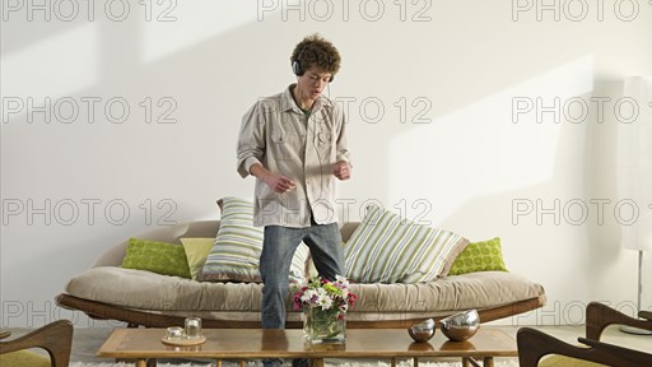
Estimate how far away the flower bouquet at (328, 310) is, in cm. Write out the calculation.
Edge pixels: (320, 276), (320, 344)
Actual span: about 27.7 cm
Span in the image = 344 - 276 = 68 px
Focal length: about 880 px
Distance from the camera = focal length * actual span / span in the image = 880 * 27.7 / 68 = 358.5 cm
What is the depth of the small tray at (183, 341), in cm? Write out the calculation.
Edge pixels: (161, 341), (205, 341)
Actual span: about 17.5 cm
Span in the image = 205 - 161 = 44 px
Distance from the camera = focal length * actual span / span in the image = 880 * 17.5 / 44 = 350.0 cm
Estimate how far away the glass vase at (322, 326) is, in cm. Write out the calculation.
Edge pixels: (303, 326), (346, 326)
Actual span: about 17.4 cm
Span in the image = 346 - 303 = 43 px
Distance from the camera = focal length * actual span / span in the image = 880 * 17.4 / 43 = 356.1 cm
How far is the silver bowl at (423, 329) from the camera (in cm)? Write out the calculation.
Edge pixels: (407, 330), (436, 330)
Actual span: about 12.0 cm
Span in the image = 436 - 407 = 29 px
Distance from the camera = focal length * actual span / span in the image = 880 * 12.0 / 29 = 364.1 cm
